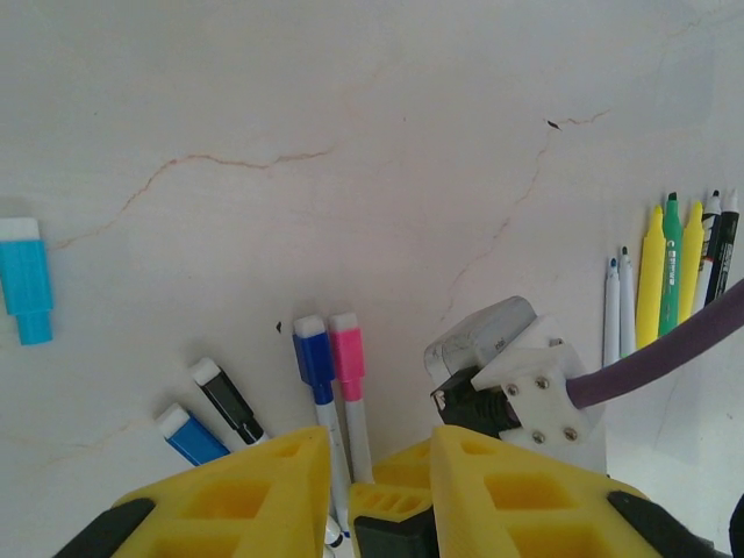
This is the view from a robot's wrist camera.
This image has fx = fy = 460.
how much further forward from the fingertips to the pink cap
[A] 2.7 inches [B] 7.6 inches [C] 4.5 inches [D] 12.8 inches
-> [C] 4.5 inches
What distance lies between the yellow pen at (655,244) and the tips of the gripper?
[A] 13.6 inches [B] 33.3 inches [C] 52.1 inches [D] 21.3 inches
-> [A] 13.6 inches
How far should the hand move laterally to line up with the green marker?
[A] 9.4 inches right [B] 9.4 inches left
-> [A] 9.4 inches right
From the fingertips, how far forward (along the gripper axis) is the green marker?
[A] 3.9 inches [B] 6.6 inches [C] 11.0 inches [D] 2.4 inches
-> [C] 11.0 inches
Which way should the end effector shift to line up with the pink cap, left or right?
[A] left [B] right
-> [A] left
